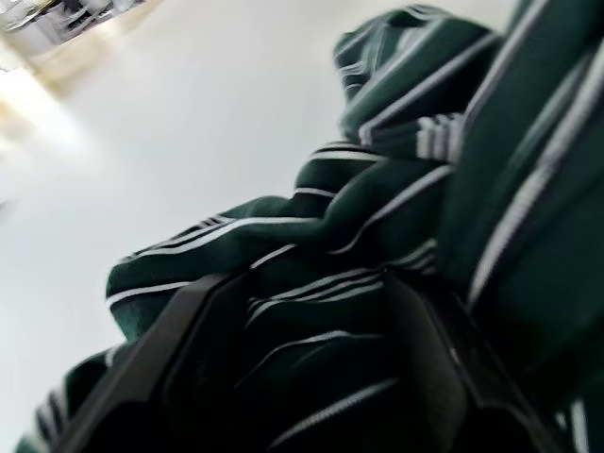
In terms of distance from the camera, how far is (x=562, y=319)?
0.069 meters

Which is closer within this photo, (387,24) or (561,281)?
(561,281)

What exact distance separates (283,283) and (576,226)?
0.080 meters

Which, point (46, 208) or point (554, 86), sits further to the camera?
point (46, 208)

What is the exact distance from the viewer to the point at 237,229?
10.4cm

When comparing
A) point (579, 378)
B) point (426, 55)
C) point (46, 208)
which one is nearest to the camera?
point (579, 378)

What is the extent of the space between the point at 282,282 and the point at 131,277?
2.17 inches

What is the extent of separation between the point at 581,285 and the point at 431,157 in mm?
52

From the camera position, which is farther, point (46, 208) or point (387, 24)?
point (46, 208)

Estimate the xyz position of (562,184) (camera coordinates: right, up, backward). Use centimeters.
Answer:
(6.2, 1.5, -7.0)

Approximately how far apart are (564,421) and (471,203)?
0.057m

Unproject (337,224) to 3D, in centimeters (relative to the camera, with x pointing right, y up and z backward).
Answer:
(0.9, 0.7, -9.5)

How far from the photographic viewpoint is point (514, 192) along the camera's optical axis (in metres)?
0.076

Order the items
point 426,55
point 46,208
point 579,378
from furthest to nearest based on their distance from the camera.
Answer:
point 46,208, point 426,55, point 579,378

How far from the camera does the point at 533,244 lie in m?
0.073

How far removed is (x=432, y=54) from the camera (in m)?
0.094

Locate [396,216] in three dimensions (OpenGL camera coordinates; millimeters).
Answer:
(28, 10, -91)

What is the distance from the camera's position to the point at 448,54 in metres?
0.093

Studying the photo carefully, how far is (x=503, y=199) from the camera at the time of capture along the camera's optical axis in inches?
3.04

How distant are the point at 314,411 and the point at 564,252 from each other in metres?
0.074

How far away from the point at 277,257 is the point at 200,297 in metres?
0.033

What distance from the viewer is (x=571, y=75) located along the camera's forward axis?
72mm

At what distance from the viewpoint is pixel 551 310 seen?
0.070 m
